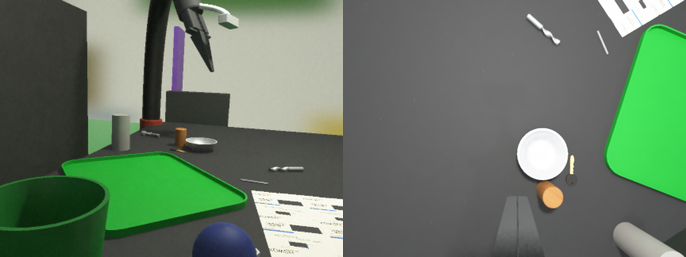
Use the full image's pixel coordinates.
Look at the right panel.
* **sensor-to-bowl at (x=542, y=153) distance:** 31 centimeters
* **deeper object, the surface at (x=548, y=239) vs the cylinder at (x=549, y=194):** The surface at (x=548, y=239)
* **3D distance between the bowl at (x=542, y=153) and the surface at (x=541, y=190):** 6 centimeters
